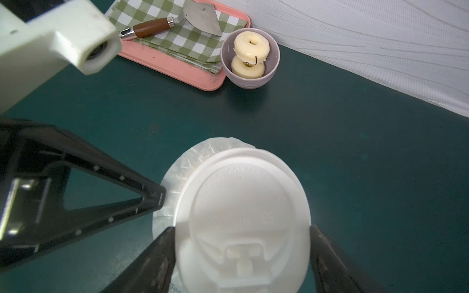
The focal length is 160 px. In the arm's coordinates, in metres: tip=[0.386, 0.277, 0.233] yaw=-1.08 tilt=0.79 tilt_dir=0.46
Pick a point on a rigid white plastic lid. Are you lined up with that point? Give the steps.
Rigid white plastic lid: pixel (240, 203)
Spot straight below the gripper: (237, 238)
Error right in the image ≈ 0.003 m
Error up in the image ≈ 0.018 m
Image right, in the arm's axes = (cos(yaw), sin(yaw)) = (cos(-1.08), sin(-1.08)) = (0.471, -0.882)
Image up, in the arm's axes = (-sin(yaw), cos(yaw)) = (0.882, 0.471)
Move = error right × image right + error up × image up = 0.003 × (0.471, -0.882) + 0.018 × (0.882, 0.471) = (0.017, 0.006) m
Goal = tip + move = (0.386, 0.277) + (0.017, 0.006) = (0.403, 0.283) m
Distance to move = √(0.017² + 0.006²) = 0.018 m
Lined up (within 0.02 m)? 0.018 < 0.02, so yes
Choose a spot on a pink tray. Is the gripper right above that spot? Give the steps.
Pink tray: pixel (177, 73)
Spot straight below the gripper: (237, 238)
Error right in the image ≈ -0.132 m
Error up in the image ≈ 0.284 m
Image right, in the arm's axes = (cos(yaw), sin(yaw)) = (cos(-1.08), sin(-1.08)) = (0.471, -0.882)
Image up, in the arm's axes = (-sin(yaw), cos(yaw)) = (0.882, 0.471)
Move = error right × image right + error up × image up = -0.132 × (0.471, -0.882) + 0.284 × (0.882, 0.471) = (0.188, 0.250) m
Goal = tip + move = (0.386, 0.277) + (0.188, 0.250) = (0.574, 0.527) m
Distance to move = √(0.188² + 0.250²) = 0.313 m
Lined up (within 0.02 m)? 0.313 ≥ 0.02, so no
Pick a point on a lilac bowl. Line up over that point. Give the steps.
Lilac bowl: pixel (253, 82)
Spot straight below the gripper: (237, 238)
Error right in the image ≈ 0.038 m
Error up in the image ≈ 0.229 m
Image right, in the arm's axes = (cos(yaw), sin(yaw)) = (cos(-1.08), sin(-1.08)) = (0.471, -0.882)
Image up, in the arm's axes = (-sin(yaw), cos(yaw)) = (0.882, 0.471)
Move = error right × image right + error up × image up = 0.038 × (0.471, -0.882) + 0.229 × (0.882, 0.471) = (0.220, 0.074) m
Goal = tip + move = (0.386, 0.277) + (0.220, 0.074) = (0.606, 0.351) m
Distance to move = √(0.220² + 0.074²) = 0.232 m
Lined up before the move (within 0.02 m)? 0.232 ≥ 0.02, so no
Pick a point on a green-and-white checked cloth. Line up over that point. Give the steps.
Green-and-white checked cloth: pixel (183, 40)
Spot straight below the gripper: (237, 238)
Error right in the image ≈ -0.128 m
Error up in the image ≈ 0.372 m
Image right, in the arm's axes = (cos(yaw), sin(yaw)) = (cos(-1.08), sin(-1.08)) = (0.471, -0.882)
Image up, in the arm's axes = (-sin(yaw), cos(yaw)) = (0.882, 0.471)
Move = error right × image right + error up × image up = -0.128 × (0.471, -0.882) + 0.372 × (0.882, 0.471) = (0.268, 0.288) m
Goal = tip + move = (0.386, 0.277) + (0.268, 0.288) = (0.654, 0.565) m
Distance to move = √(0.268² + 0.288²) = 0.393 m
Lined up before the move (within 0.02 m)? 0.393 ≥ 0.02, so no
